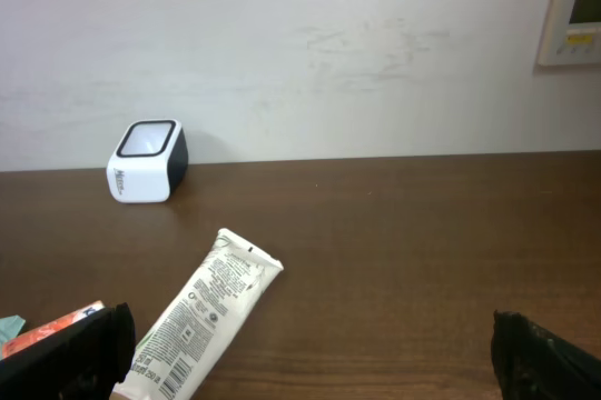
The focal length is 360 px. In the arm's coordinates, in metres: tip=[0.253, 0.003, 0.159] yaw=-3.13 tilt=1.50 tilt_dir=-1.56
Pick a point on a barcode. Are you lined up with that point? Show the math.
Barcode: pixel (171, 383)
Spot straight below the gripper: below the image
Offset right in the image ≈ -0.096 m
Offset up in the image ≈ 0.080 m
Image right, in the arm's axes = (cos(yaw), sin(yaw)) = (cos(-3.13), sin(-3.13)) = (-1.000, -0.012)
Image up, in the arm's axes = (-sin(yaw), cos(yaw)) = (0.012, -1.000)
Move = offset right × image right + offset up × image up = -0.096 × (-1.000, -0.012) + 0.080 × (0.012, -1.000) = (0.097, -0.079) m
New position = tip + move = (0.253, 0.003) + (0.097, -0.079) = (0.350, -0.076) m
Distance to move = √(0.097² + (-0.079)²) = 0.125 m
Lined up (within 0.02 m)? 0.125 ≥ 0.02, so no
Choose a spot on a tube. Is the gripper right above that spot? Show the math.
Tube: pixel (181, 346)
Spot straight below the gripper: below the image
Offset right in the image ≈ -0.096 m
Offset up in the image ≈ 0.105 m
Image right, in the arm's axes = (cos(yaw), sin(yaw)) = (cos(-3.13), sin(-3.13)) = (-1.000, -0.012)
Image up, in the arm's axes = (-sin(yaw), cos(yaw)) = (0.012, -1.000)
Move = offset right × image right + offset up × image up = -0.096 × (-1.000, -0.012) + 0.105 × (0.012, -1.000) = (0.097, -0.104) m
New position = tip + move = (0.253, 0.003) + (0.097, -0.104) = (0.350, -0.101) m
Distance to move = √(0.097² + (-0.104)²) = 0.142 m
Lined up (within 0.02 m)? 0.142 ≥ 0.02, so no
